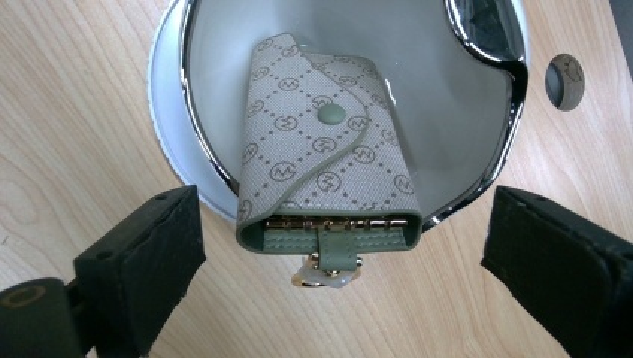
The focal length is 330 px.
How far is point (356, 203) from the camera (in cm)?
10.6
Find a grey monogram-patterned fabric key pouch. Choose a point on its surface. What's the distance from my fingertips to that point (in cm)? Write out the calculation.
Where the fingertips would meet: pixel (341, 197), depth ≈ 11.2 cm
Grey monogram-patterned fabric key pouch: pixel (329, 203), depth ≈ 10.5 cm
Forward = object depth − fingertip depth = 10.5 − 11.2 = -0.7 cm
Right of the fingertips ≈ -0.5 cm
Down from the fingertips ≈ 0.1 cm
Total distance = √(forward² + right² + down²) = √((-0.7)² + (-0.5)² + 0.1²) = 0.9 cm
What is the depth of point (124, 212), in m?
0.172
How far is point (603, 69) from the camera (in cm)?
29.7
